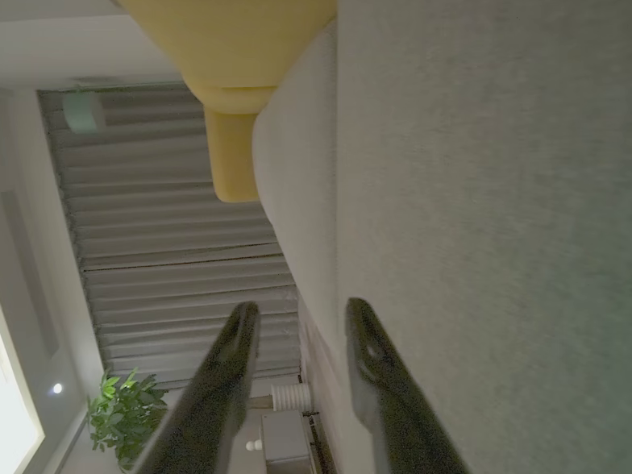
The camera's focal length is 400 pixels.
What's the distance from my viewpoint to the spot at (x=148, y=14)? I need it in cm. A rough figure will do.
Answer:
I'd estimate 65 cm.
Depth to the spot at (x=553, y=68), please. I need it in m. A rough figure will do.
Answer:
The spot at (x=553, y=68) sits about 0.12 m away.
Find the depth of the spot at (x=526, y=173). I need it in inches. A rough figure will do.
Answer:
It's 5 in away.
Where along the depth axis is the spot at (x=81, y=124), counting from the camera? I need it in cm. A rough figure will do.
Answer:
Approximately 293 cm.
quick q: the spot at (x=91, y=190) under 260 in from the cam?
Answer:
yes
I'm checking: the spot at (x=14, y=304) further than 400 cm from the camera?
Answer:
no
